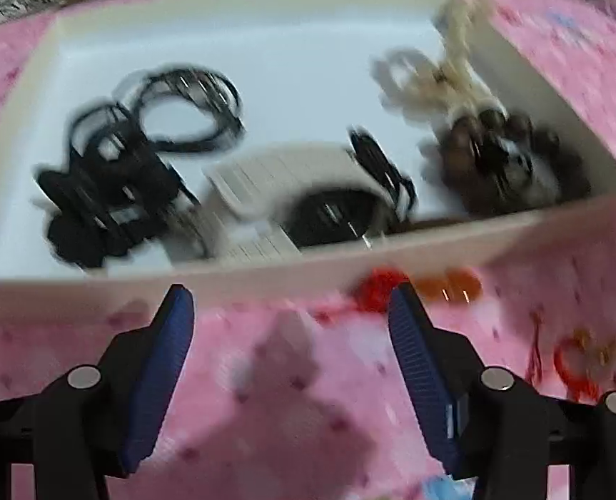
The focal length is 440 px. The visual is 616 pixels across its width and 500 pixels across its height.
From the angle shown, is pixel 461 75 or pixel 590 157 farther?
pixel 461 75

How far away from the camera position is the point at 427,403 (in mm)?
89

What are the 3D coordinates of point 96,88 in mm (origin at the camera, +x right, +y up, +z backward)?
(-142, 104, -257)

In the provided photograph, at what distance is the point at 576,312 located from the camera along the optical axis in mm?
175

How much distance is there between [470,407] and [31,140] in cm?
26.2

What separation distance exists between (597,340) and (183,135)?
0.235 metres

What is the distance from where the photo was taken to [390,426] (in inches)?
5.76

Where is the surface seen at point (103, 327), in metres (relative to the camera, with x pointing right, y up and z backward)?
(-0.081, -0.033, -0.161)

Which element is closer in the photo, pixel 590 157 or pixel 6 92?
pixel 590 157

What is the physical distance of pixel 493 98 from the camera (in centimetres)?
27.3

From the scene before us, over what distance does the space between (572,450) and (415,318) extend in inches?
1.98

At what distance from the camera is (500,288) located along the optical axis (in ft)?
0.598

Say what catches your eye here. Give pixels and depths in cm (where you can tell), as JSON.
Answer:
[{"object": "white band", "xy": [280, 171]}, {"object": "shallow white tray", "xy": [18, 244], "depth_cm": 18.2}, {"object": "black scrunchie", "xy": [104, 215], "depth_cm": 16.2}, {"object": "brown bead bracelet", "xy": [510, 158]}, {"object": "cream scrunchie", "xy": [453, 78], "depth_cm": 24.2}]

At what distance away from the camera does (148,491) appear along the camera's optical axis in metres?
0.126

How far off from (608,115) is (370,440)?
286 mm

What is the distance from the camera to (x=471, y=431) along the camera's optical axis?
0.073 m

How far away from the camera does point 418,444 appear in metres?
0.142

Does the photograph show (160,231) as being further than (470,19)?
No
